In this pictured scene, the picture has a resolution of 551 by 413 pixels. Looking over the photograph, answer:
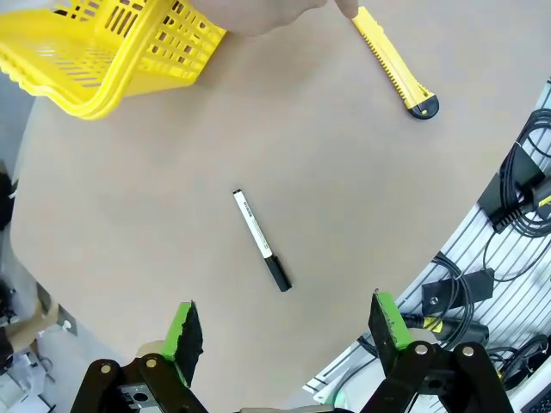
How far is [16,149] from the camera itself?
1.463 m

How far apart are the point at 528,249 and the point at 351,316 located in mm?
405

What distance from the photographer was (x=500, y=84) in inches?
11.06

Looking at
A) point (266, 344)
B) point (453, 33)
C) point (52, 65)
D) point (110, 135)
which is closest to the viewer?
point (52, 65)

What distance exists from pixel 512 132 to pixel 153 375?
0.418m

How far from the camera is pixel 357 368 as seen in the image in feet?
1.818

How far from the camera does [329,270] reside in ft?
1.223

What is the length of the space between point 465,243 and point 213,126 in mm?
457

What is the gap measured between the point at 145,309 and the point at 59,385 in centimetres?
284.5

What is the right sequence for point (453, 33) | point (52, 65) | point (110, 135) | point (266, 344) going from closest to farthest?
point (52, 65) < point (453, 33) < point (110, 135) < point (266, 344)

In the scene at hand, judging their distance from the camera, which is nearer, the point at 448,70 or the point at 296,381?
the point at 448,70

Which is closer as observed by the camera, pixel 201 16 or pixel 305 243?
pixel 201 16

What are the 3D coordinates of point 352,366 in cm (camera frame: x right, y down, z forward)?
(16.0, 32.1, 56.5)

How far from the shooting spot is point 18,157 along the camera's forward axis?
58.13 inches

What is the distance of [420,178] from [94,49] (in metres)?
0.396

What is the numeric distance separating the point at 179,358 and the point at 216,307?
316 millimetres

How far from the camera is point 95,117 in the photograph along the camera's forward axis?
174 millimetres

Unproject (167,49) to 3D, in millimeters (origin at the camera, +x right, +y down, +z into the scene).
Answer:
(-82, -124, 209)

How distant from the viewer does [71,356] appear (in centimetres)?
185.1

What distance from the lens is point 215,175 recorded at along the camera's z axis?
364 millimetres

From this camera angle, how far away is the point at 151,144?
0.366m

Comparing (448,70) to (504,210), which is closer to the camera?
(448,70)

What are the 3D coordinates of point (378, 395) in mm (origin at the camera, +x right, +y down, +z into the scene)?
(32, 56, 79)
